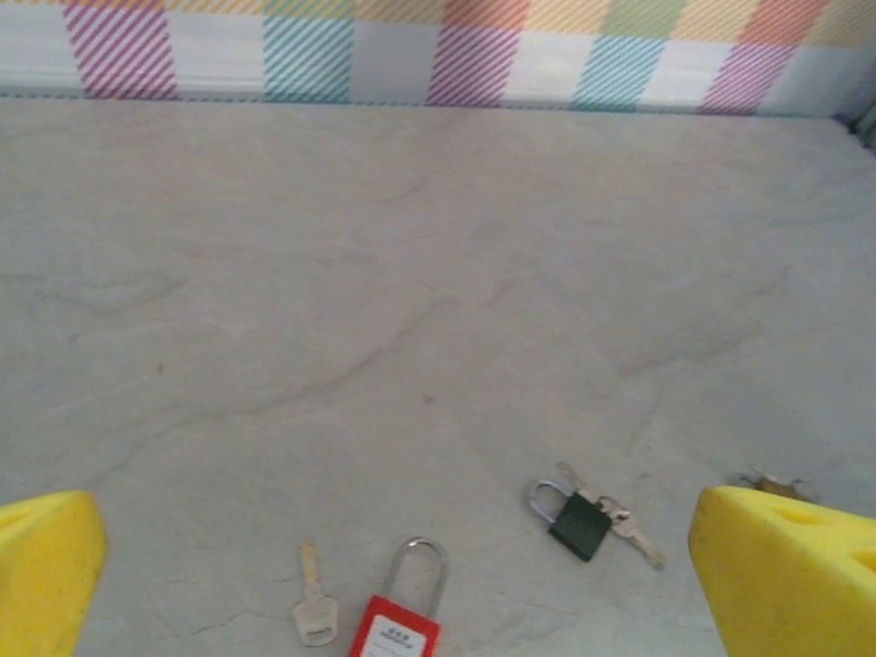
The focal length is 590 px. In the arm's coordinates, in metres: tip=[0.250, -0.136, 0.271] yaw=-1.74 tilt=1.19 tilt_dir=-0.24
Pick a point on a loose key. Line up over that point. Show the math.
Loose key: pixel (313, 613)
Going straight down, the gripper lands: below the image
Error right in the image ≈ -0.001 m
Error up in the image ≈ 0.048 m
Image right, in the arm's axes = (cos(yaw), sin(yaw)) = (cos(-1.74), sin(-1.74)) = (-0.168, -0.986)
Image up, in the arm's axes = (-sin(yaw), cos(yaw)) = (0.986, -0.168)
Move = error right * image right + error up * image up = -0.001 * (-0.168, -0.986) + 0.048 * (0.986, -0.168) = (0.047, -0.007) m
New position = tip + move = (0.250, -0.136) + (0.047, -0.007) = (0.297, -0.143) m
Length of the move = sqrt(0.047^2 + (-0.007)^2) = 0.048 m
Lined up already (within 0.02 m)? 0.048 >= 0.02, so no
